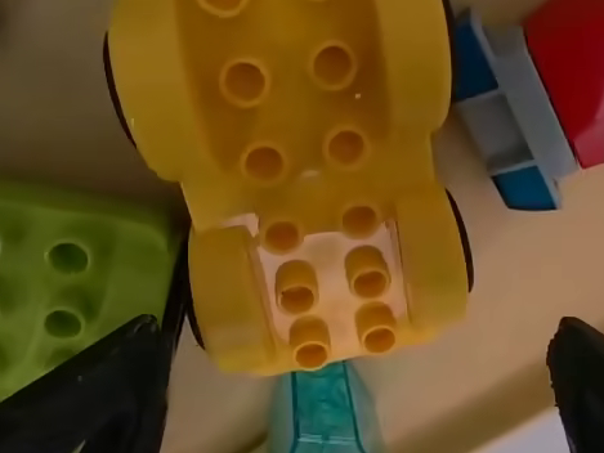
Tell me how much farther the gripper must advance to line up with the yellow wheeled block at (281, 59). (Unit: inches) around 0.8 in
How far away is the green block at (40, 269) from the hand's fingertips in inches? around 2.6 in
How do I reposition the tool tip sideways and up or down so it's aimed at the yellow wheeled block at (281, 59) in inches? left: 0.5 in, then up: 2.0 in
